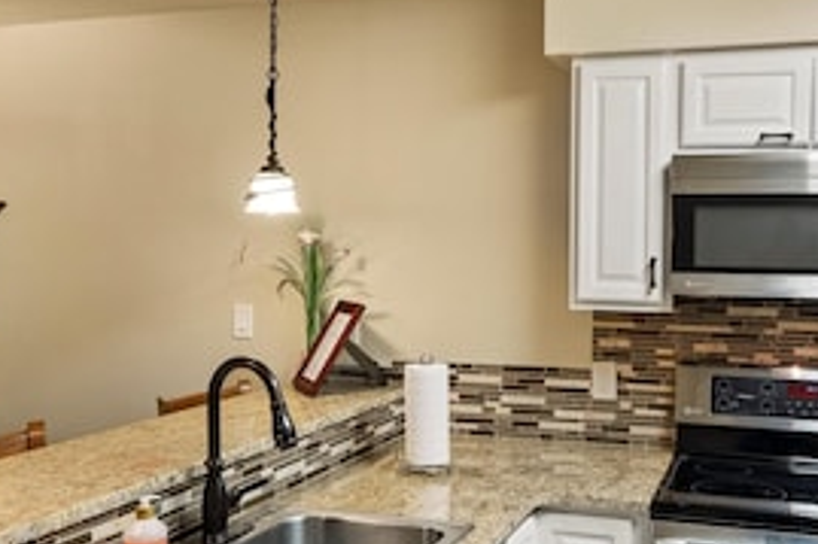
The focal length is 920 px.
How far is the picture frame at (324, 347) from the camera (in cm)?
306.8
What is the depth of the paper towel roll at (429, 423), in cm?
257.4
